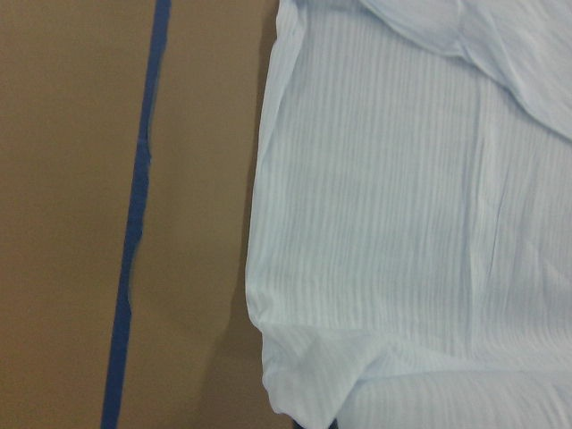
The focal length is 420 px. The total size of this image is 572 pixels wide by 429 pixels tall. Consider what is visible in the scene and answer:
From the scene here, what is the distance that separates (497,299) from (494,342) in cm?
2.9

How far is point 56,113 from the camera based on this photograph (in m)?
0.246

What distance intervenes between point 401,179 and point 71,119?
8.23 inches

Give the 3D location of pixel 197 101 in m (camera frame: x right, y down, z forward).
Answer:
(-0.055, -0.072, 0.260)

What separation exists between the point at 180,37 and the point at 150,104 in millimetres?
47

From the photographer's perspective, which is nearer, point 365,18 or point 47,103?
point 47,103

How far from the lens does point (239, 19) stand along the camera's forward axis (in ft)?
0.874

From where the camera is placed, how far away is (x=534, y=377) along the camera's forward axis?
27.7 centimetres

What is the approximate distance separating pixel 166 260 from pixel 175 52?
12.9 centimetres

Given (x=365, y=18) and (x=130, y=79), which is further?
(x=365, y=18)

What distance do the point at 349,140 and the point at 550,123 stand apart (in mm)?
149

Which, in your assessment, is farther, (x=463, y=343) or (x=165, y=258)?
(x=463, y=343)

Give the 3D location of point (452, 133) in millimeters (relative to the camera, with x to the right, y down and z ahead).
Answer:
(114, -57, 284)

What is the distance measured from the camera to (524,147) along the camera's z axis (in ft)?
0.957

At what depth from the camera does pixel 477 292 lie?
28.0 centimetres

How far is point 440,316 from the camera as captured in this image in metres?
0.275

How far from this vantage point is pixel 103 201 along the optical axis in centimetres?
24.8

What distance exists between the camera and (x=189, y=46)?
0.261 metres

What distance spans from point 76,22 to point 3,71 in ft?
0.169

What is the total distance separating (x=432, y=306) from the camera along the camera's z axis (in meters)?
0.274

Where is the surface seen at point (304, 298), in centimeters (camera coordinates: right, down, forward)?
(1.1, 5.2, 26.1)
